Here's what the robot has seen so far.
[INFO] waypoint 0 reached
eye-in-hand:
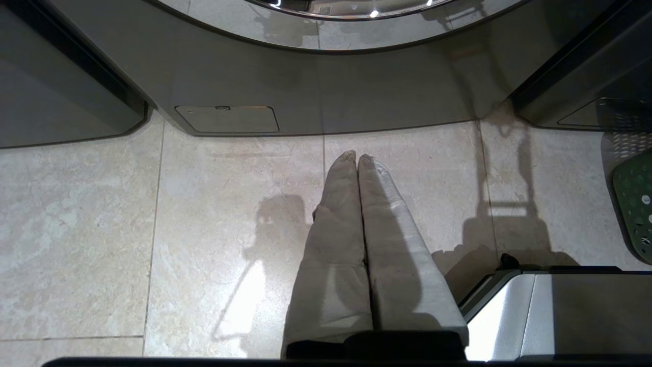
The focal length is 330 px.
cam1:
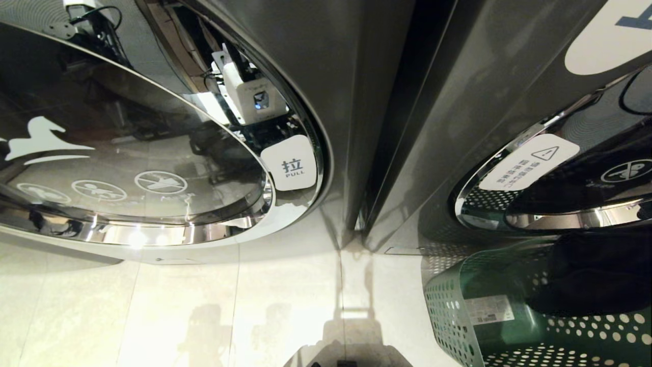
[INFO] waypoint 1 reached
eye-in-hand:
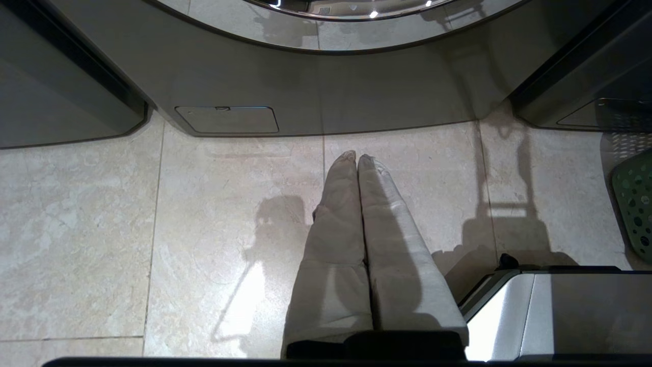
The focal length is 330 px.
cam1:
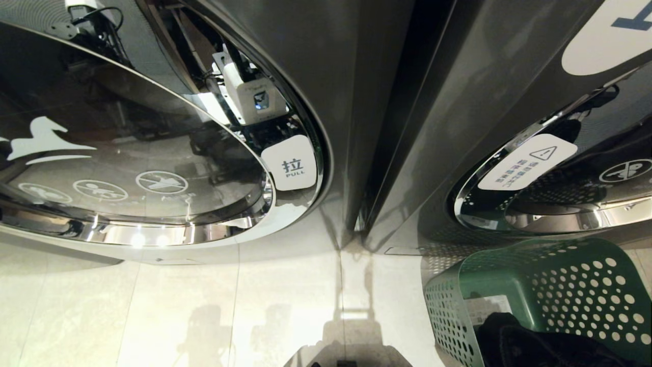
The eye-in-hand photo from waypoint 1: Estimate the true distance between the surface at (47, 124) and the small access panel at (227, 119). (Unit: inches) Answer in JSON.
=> {"result_in": 12.8}
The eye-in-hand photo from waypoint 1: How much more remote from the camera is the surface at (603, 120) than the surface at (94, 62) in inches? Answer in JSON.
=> {"result_in": 5.0}
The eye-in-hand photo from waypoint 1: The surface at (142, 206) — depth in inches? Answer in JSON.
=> {"result_in": 26.1}
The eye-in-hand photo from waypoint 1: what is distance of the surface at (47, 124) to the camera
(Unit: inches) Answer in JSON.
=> {"result_in": 23.6}
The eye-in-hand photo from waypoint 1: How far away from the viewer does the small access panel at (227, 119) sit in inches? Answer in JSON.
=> {"result_in": 23.5}
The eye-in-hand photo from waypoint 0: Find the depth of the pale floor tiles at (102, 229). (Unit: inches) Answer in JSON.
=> {"result_in": 25.7}
